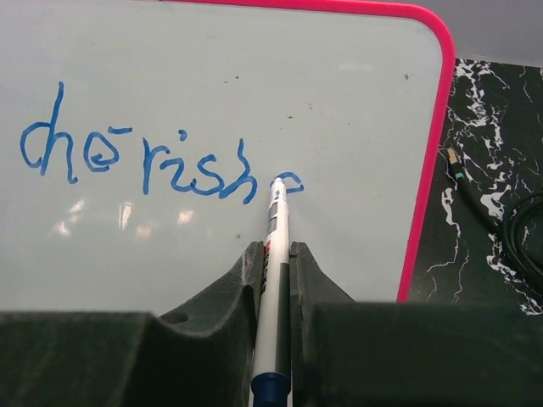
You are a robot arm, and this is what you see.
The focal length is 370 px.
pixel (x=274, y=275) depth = 122 mm
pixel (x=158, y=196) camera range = 218 mm
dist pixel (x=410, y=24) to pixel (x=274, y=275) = 133 mm
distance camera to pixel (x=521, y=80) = 536 mm
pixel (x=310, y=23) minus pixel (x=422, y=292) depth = -180 mm
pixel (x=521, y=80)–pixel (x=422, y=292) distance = 406 mm
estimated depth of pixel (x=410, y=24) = 167 mm
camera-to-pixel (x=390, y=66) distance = 173 mm
